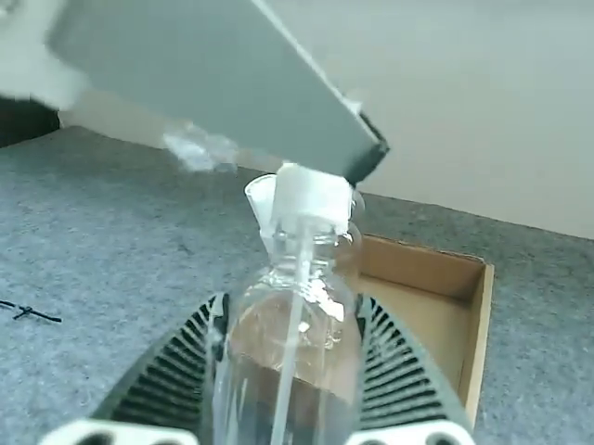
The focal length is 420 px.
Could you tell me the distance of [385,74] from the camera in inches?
17.17

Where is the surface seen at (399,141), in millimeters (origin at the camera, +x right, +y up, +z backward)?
(102, 90, -462)

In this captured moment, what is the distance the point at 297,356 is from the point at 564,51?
38.2 cm

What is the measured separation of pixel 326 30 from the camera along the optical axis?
443 millimetres

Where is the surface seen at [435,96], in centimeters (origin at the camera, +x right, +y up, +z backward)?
(13.0, 12.8, -42.4)

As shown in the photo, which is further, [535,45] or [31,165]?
[31,165]

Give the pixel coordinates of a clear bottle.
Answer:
(290, 338)

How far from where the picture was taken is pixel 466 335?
307mm

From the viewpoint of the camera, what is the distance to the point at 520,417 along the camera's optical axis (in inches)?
9.96

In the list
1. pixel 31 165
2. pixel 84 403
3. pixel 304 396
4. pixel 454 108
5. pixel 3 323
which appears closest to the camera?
pixel 304 396

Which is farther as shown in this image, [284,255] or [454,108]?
[454,108]

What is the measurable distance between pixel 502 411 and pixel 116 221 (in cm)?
39.4

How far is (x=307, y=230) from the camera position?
0.385 ft

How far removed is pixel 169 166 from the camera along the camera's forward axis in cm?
57.0

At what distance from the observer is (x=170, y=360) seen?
9.5 centimetres

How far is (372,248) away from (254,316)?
247mm

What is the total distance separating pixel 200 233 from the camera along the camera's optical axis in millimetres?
429

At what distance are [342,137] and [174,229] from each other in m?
0.381
